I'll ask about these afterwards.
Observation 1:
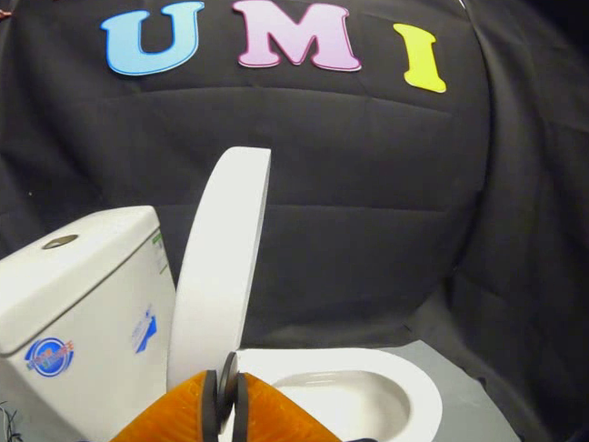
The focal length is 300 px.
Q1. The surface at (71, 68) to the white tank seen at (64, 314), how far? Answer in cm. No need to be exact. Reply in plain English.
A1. About 84 cm, straight-line.

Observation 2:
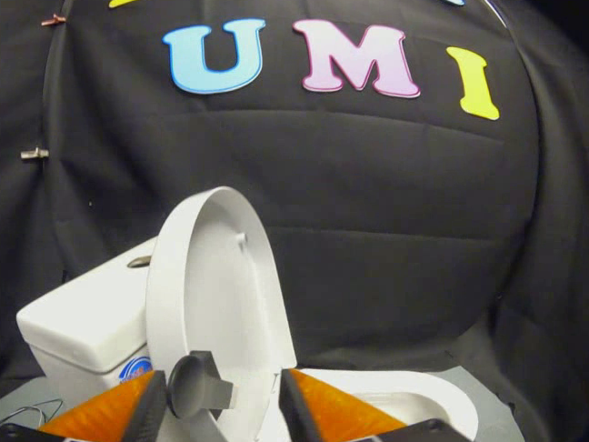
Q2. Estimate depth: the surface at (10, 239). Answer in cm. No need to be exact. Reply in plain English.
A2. I'd estimate 60 cm.

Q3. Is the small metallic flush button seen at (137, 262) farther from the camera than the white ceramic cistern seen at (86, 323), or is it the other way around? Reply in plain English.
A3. The small metallic flush button, by depth.

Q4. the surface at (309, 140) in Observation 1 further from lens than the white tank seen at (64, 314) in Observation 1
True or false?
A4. True

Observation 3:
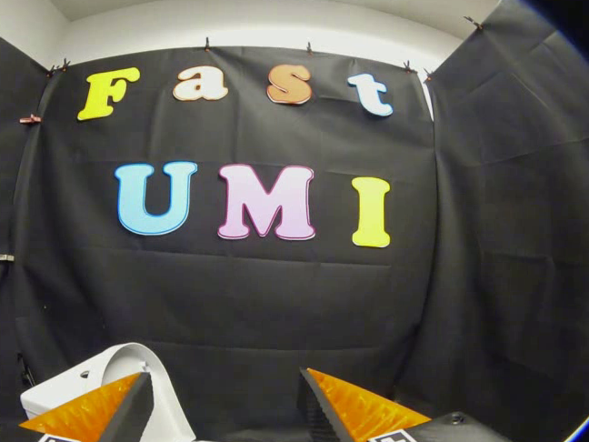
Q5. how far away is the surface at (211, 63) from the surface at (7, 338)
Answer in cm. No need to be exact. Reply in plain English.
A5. Around 168 cm.

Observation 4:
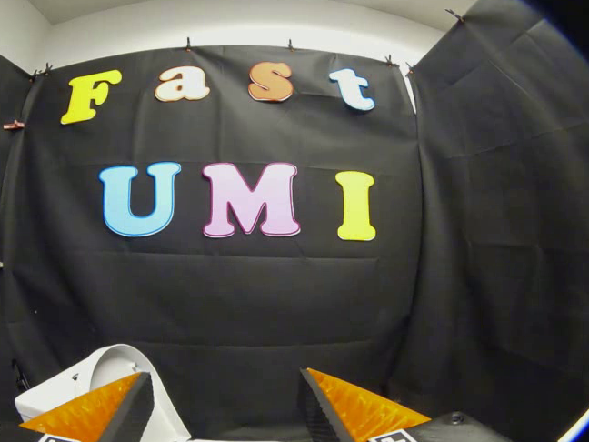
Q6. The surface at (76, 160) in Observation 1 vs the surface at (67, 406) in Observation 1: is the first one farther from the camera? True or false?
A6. True

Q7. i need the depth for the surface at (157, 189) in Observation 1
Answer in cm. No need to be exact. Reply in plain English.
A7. I'd say 69 cm.

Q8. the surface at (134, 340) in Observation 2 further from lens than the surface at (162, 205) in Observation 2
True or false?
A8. False

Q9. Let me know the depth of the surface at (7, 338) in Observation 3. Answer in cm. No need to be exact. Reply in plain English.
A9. I'd say 64 cm.

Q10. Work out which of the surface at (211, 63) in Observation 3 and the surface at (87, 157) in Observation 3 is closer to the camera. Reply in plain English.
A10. The surface at (87, 157) in Observation 3, by the look of it.

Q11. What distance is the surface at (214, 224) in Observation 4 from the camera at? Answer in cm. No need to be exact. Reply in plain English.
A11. It's about 96 cm away.

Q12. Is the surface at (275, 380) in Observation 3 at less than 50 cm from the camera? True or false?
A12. False

